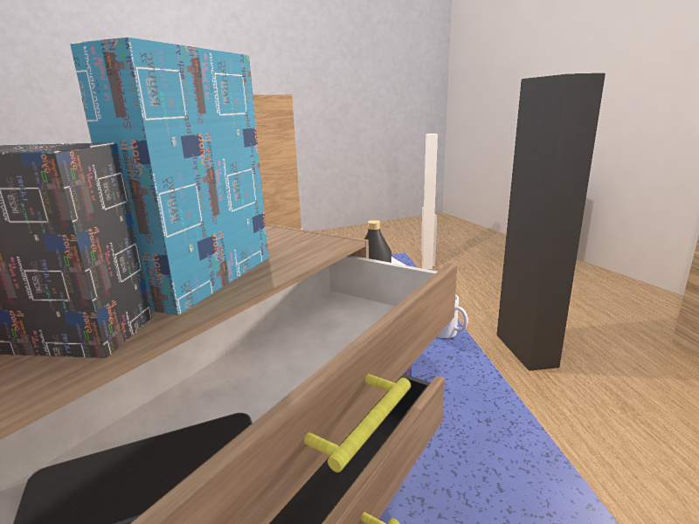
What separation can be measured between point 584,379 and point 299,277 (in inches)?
84.84

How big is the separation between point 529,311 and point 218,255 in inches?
80.50

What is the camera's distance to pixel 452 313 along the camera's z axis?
542mm

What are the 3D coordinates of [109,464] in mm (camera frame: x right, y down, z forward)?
(-179, 151, 328)

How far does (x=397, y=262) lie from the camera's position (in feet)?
5.460

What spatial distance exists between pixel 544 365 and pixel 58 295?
7.658 feet

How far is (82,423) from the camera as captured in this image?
360mm

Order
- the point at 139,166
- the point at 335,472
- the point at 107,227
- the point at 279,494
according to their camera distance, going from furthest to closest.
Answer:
the point at 335,472, the point at 139,166, the point at 107,227, the point at 279,494

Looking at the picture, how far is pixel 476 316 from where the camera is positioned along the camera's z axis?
283.2 cm

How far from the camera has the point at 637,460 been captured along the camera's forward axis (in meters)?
1.683

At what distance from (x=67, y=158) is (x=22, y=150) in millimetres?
34

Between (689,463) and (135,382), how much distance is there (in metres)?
2.056

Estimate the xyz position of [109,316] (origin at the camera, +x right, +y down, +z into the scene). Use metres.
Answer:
(-0.184, 0.042, 0.337)

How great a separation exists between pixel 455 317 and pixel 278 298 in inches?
28.21

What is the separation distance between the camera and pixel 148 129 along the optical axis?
1.141ft

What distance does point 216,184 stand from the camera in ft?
1.419

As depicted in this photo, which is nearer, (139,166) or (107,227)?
(107,227)

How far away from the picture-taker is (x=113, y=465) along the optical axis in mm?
326

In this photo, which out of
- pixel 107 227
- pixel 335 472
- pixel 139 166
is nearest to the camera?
pixel 107 227

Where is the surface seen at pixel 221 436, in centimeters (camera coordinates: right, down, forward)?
(-10.2, 14.0, 35.2)

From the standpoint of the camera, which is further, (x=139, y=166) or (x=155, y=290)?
(x=155, y=290)

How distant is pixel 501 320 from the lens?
251.1 cm
